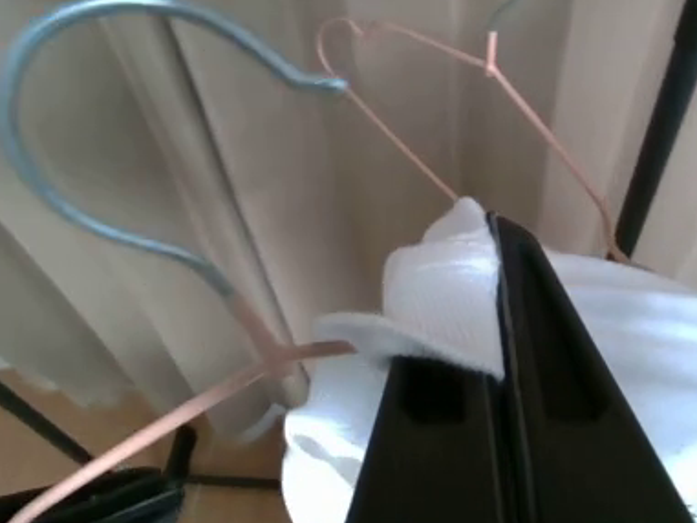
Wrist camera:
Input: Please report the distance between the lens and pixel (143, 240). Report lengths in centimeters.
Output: Somewhere near 89 cm.
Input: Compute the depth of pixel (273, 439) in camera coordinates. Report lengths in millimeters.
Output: Looks like 1396 mm.
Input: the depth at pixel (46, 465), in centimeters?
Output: 142 cm, roughly.
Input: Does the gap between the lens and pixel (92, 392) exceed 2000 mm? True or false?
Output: False
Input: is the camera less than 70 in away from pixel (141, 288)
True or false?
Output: True
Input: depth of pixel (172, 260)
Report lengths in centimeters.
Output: 96 cm.
